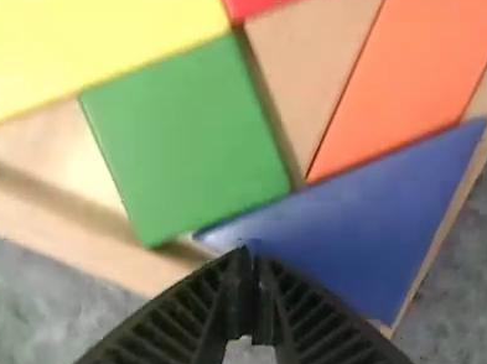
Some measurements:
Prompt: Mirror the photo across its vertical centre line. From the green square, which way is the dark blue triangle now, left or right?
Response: Left

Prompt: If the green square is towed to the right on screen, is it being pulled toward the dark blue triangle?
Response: Yes

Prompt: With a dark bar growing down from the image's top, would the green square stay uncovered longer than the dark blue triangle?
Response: No

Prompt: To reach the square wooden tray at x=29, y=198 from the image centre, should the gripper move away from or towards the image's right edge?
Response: Away from

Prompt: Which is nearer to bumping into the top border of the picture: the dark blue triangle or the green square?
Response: The green square

